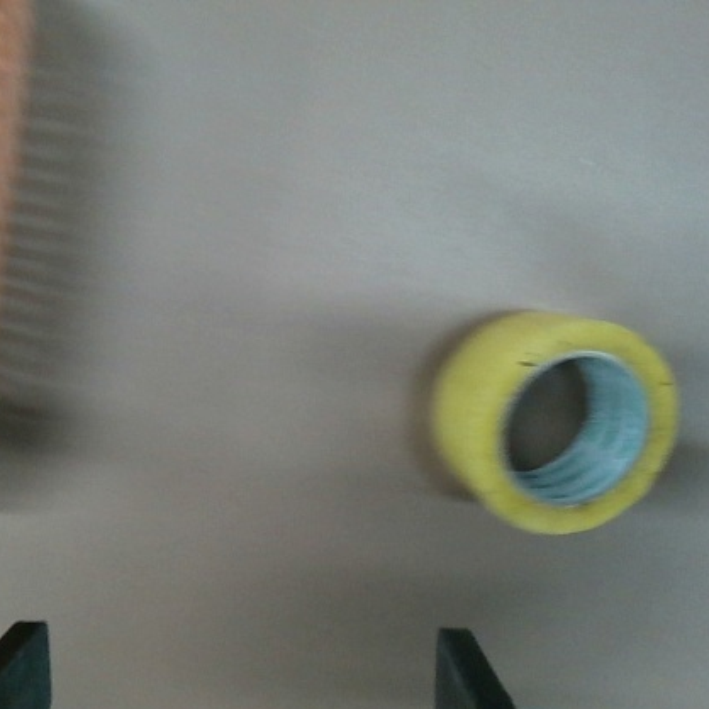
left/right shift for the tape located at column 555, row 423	right: 159 millimetres
